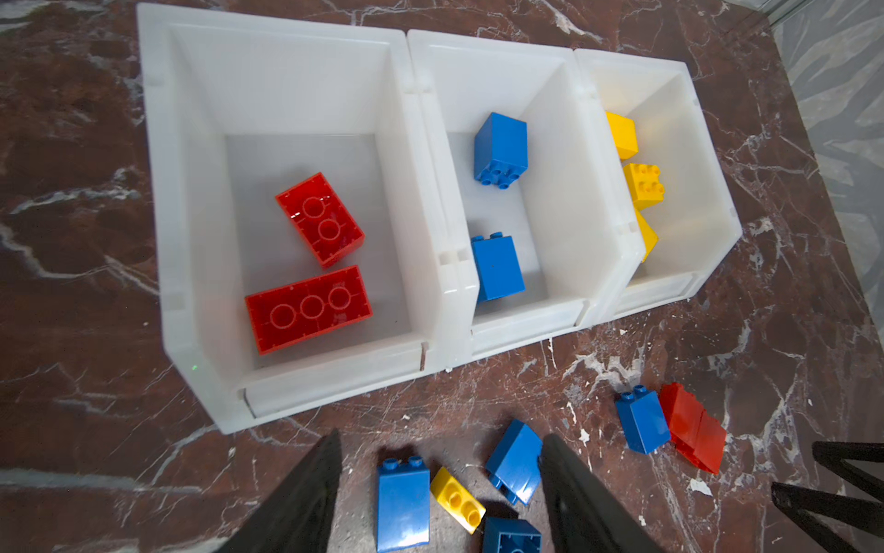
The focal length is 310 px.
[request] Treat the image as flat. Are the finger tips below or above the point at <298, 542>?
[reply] above
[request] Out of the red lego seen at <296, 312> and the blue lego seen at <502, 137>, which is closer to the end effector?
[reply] the red lego
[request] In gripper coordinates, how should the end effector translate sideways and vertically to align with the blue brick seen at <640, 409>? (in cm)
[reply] right: 16.5 centimetres; down: 11.9 centimetres
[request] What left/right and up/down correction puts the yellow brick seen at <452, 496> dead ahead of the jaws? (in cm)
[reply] right: 0.8 centimetres; down: 11.2 centimetres
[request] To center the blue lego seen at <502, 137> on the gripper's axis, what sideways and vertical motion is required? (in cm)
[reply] right: 4.8 centimetres; up: 6.9 centimetres
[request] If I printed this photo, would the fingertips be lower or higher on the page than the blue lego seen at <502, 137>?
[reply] lower
